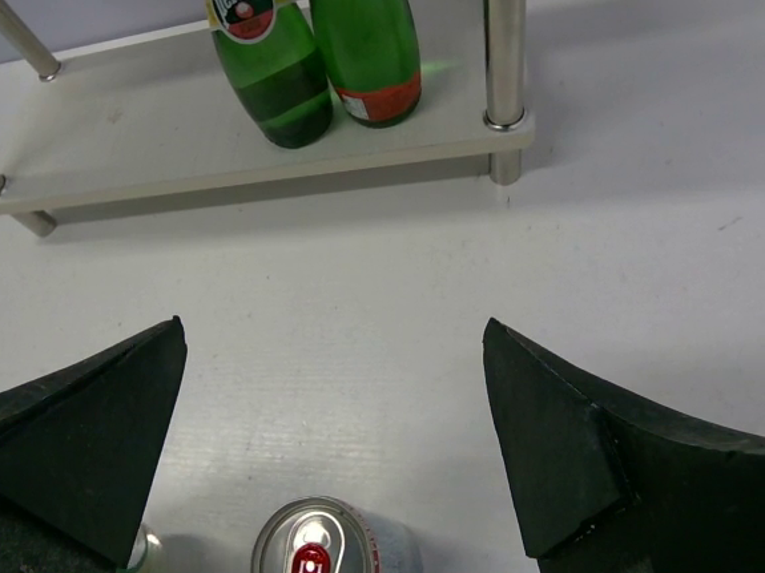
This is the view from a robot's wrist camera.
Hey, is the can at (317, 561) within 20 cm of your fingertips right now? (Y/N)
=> Y.
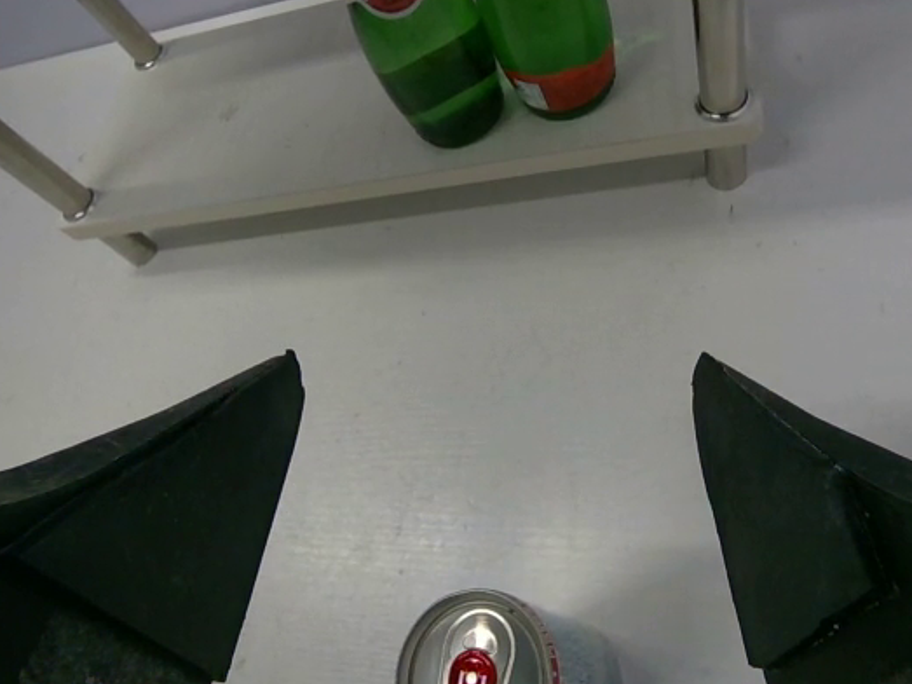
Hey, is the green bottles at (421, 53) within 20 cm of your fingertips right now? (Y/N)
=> N.
